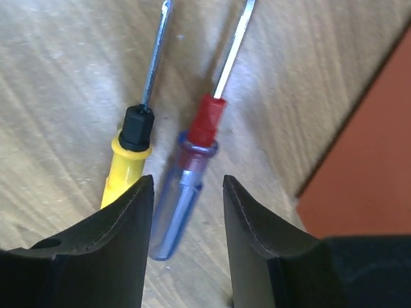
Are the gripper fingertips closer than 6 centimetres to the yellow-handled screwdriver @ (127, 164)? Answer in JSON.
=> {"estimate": true}
